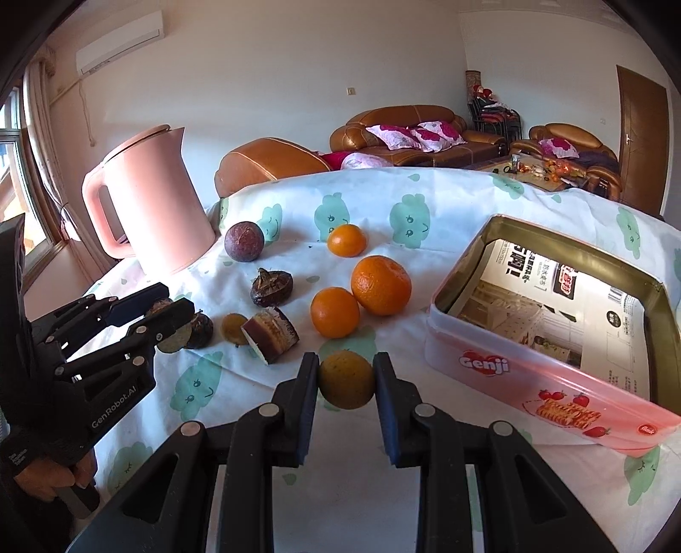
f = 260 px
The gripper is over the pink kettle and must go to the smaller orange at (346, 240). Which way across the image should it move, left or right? right
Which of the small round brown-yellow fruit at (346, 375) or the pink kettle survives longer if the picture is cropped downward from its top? the small round brown-yellow fruit
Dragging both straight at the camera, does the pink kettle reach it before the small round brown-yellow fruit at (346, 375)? no
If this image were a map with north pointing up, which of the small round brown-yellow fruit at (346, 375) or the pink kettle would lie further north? the pink kettle
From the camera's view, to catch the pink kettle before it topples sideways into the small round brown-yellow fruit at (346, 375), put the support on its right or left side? right
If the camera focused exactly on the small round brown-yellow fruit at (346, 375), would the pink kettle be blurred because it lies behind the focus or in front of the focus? behind the focus
